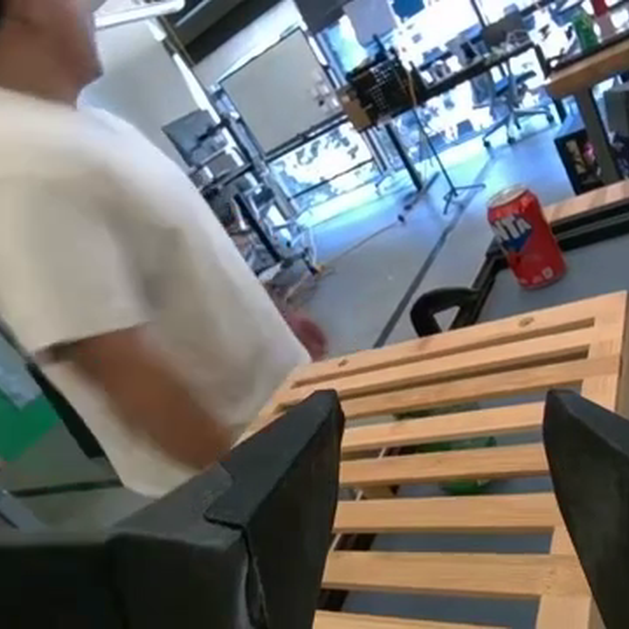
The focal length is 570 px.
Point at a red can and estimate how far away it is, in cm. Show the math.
Position in the image: (521, 229)
Edge pixels: (504, 192), (547, 284)
Apparent size = √((547 - 504)² + (284 - 192)²) = 102 px
Real size ≈ 13.2 cm
Depth = focal length × real size / apparent size = 570 × 13.2 / 102 = 73.8 cm
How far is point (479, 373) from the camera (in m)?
0.321
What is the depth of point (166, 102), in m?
4.716
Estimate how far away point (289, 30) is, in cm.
439.1
